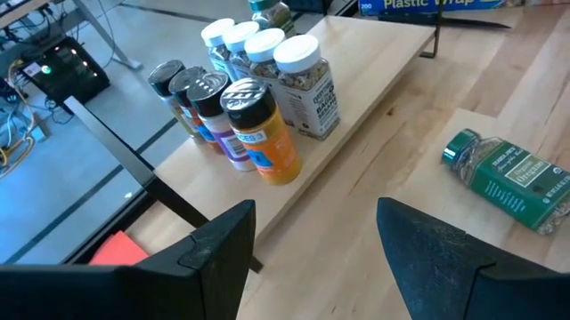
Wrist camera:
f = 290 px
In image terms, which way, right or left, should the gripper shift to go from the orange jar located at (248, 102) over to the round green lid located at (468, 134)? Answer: right
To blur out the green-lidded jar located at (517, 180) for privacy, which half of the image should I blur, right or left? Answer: right
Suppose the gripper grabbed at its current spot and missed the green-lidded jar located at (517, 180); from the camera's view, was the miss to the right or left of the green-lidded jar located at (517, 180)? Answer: left
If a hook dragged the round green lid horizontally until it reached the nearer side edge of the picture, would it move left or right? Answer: right
